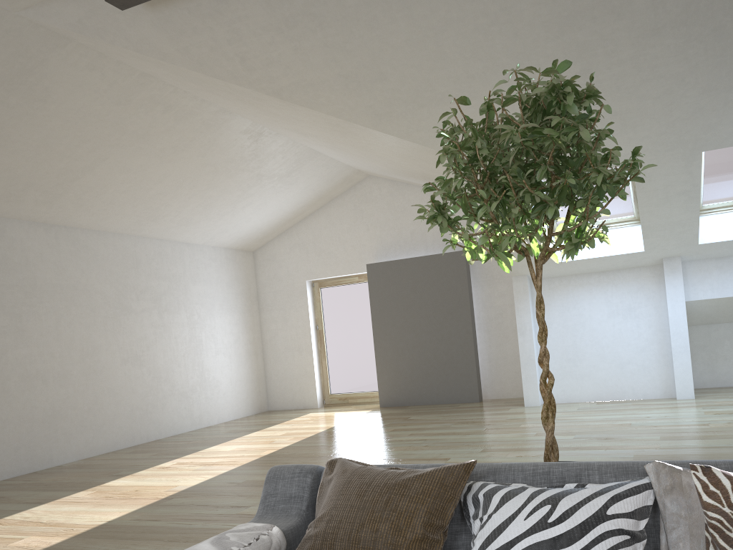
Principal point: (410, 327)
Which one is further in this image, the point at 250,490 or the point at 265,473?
the point at 265,473

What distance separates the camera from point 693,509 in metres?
1.57

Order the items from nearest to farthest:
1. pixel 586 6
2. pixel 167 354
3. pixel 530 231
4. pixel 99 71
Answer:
1. pixel 530 231
2. pixel 586 6
3. pixel 99 71
4. pixel 167 354

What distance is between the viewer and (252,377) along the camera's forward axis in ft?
35.0

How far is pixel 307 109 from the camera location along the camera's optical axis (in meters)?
5.50

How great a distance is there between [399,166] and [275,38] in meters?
3.37

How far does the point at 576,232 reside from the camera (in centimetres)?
215

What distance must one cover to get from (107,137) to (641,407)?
6418 millimetres

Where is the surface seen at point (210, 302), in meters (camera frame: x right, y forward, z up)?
(-3.10, 9.87, 0.39)

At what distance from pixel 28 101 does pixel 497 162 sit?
507 cm

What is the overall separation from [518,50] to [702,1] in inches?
49.0

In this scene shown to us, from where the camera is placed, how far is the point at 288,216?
1028 centimetres

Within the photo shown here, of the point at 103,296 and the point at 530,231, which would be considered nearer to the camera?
the point at 530,231

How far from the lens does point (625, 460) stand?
189 inches

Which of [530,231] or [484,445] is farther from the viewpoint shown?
[484,445]

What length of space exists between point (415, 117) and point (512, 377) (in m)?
4.93

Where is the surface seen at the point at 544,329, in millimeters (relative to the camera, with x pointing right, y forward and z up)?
(489, 2320, -7)

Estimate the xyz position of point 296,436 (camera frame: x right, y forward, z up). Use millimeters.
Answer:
(-1372, 7660, -1311)

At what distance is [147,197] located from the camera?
7.77 metres

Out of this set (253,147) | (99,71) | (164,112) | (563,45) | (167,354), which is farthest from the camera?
(167,354)

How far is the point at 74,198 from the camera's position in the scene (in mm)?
7109

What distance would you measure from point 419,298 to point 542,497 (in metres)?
7.95

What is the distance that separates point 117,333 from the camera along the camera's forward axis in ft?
26.7
